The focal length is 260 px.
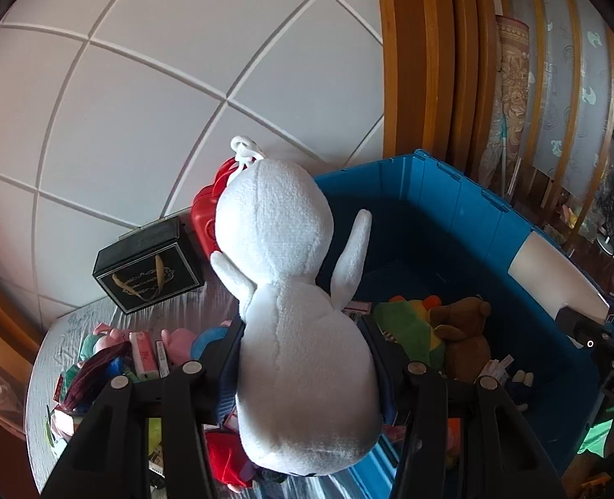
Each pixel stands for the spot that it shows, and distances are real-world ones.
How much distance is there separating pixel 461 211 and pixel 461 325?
0.716ft

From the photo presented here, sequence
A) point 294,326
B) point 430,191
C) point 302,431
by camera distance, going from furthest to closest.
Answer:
1. point 430,191
2. point 294,326
3. point 302,431

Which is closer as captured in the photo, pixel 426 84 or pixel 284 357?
pixel 284 357

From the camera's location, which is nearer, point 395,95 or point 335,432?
point 335,432

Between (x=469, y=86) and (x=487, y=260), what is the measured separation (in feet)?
1.780

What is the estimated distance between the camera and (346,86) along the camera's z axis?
1.973ft

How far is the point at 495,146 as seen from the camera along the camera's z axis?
75.7 cm

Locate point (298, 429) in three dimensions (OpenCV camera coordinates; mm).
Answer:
(-3, 56, 65)

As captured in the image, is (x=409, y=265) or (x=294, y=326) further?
(x=409, y=265)

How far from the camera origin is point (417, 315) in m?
0.440

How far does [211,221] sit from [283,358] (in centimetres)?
53.0

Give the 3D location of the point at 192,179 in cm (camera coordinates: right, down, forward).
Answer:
(-30.5, -18.6, 61.5)

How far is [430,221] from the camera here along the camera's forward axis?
52.3cm

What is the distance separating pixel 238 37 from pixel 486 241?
0.695 meters

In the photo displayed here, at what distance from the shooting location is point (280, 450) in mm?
62

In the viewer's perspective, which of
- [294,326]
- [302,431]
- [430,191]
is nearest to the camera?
[302,431]

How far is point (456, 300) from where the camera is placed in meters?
0.503

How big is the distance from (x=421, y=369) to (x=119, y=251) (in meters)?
0.711

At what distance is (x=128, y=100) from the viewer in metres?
0.417

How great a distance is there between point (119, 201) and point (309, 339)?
706 millimetres

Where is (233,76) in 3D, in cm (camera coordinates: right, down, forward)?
(-17.5, -41.6, 49.7)

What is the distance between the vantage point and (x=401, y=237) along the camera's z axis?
62.0 cm

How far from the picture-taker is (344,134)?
70.0cm
